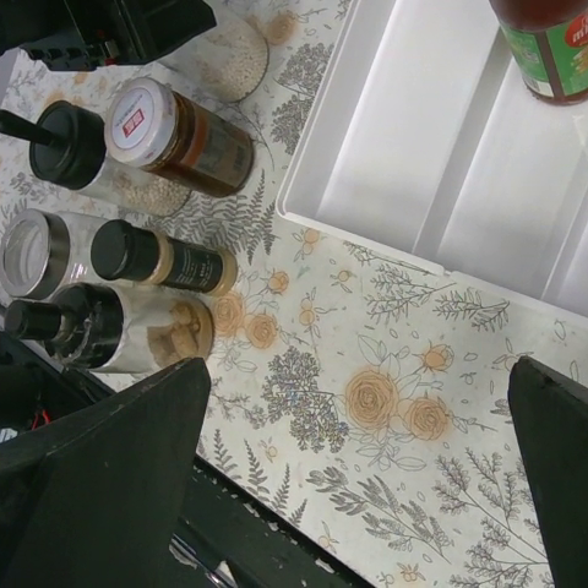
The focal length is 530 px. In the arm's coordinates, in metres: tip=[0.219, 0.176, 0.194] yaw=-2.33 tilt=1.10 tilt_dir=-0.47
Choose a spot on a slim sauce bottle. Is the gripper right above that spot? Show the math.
Slim sauce bottle: pixel (561, 36)
Spot straight below the gripper: (518, 372)
Offset right in the picture ~ 0.046 m
Offset up in the picture ~ 0.153 m
Picture right, in the arm's axes = (cos(yaw), sin(yaw)) = (cos(-2.33), sin(-2.33)) = (-0.688, -0.725)
Picture up, in the arm's axes = (-sin(yaw), cos(yaw)) = (0.725, -0.688)
Move = offset right * picture right + offset up * picture up = 0.046 * (-0.688, -0.725) + 0.153 * (0.725, -0.688) = (0.079, -0.139) m
Target = tip + move = (0.219, 0.176) + (0.079, -0.139) = (0.298, 0.037) m
Distance to move = sqrt(0.079**2 + (-0.139)**2) = 0.160 m
Lined up (within 0.02 m)? 0.160 >= 0.02, so no
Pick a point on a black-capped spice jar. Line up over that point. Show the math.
Black-capped spice jar: pixel (135, 254)
Spot straight below the gripper: (518, 372)
Offset right in the picture ~ -0.218 m
Offset up in the picture ~ 0.079 m
Picture right, in the arm's axes = (cos(yaw), sin(yaw)) = (cos(-2.33), sin(-2.33)) = (-0.688, -0.725)
Picture up, in the arm's axes = (-sin(yaw), cos(yaw)) = (0.725, -0.688)
Move = offset right * picture right + offset up * picture up = -0.218 * (-0.688, -0.725) + 0.079 * (0.725, -0.688) = (0.207, 0.104) m
Target = tip + move = (0.219, 0.176) + (0.207, 0.104) = (0.426, 0.280) m
Distance to move = sqrt(0.207**2 + 0.104**2) = 0.232 m
Lined up before the move (within 0.02 m)? 0.232 >= 0.02, so no
